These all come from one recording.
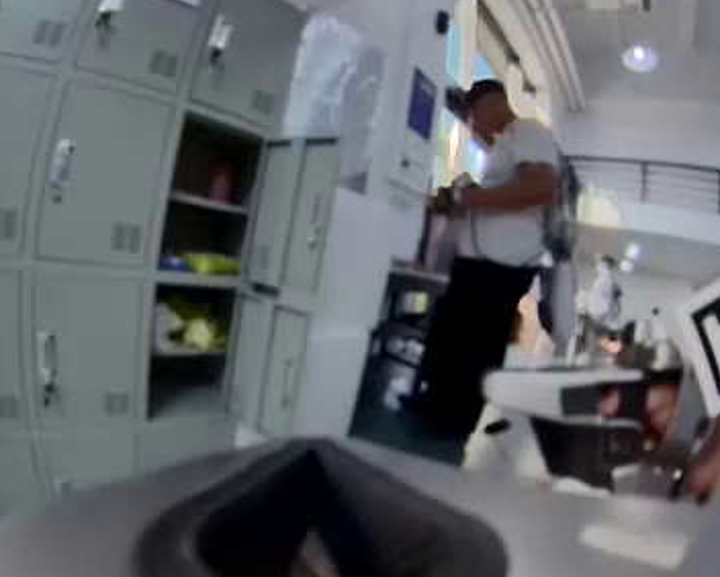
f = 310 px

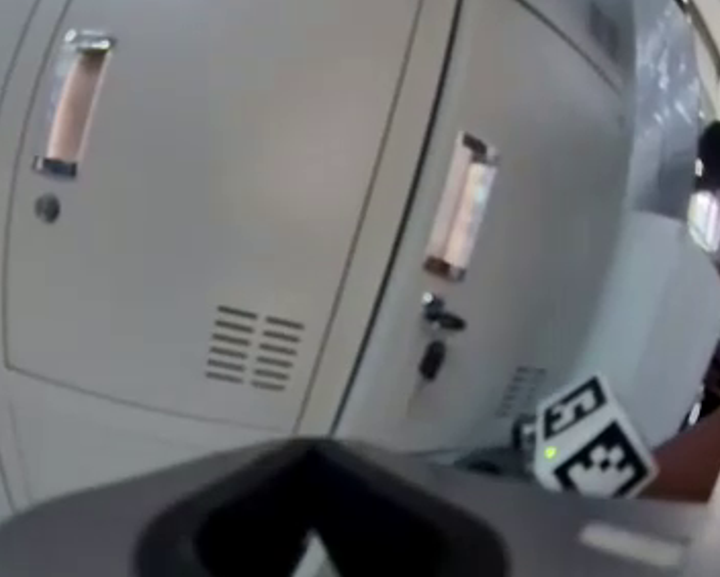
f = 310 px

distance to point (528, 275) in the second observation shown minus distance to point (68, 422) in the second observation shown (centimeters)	11
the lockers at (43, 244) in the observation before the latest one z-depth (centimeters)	46
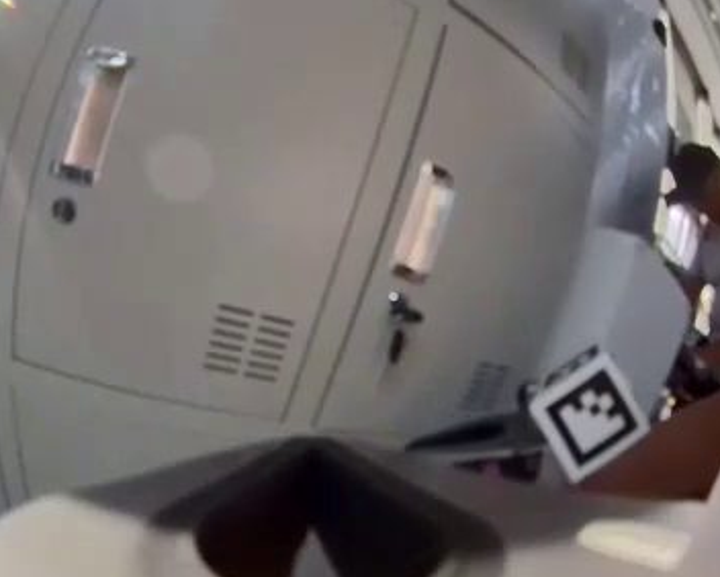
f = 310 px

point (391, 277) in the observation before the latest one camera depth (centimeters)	24
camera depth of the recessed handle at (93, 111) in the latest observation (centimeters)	16
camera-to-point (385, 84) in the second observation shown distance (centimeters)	21
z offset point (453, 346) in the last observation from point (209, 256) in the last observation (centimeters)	11
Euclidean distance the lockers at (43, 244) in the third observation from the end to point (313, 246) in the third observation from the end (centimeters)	65
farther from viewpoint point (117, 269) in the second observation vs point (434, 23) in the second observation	point (434, 23) in the second observation
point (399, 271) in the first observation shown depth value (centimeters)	164
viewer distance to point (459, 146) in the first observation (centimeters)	311
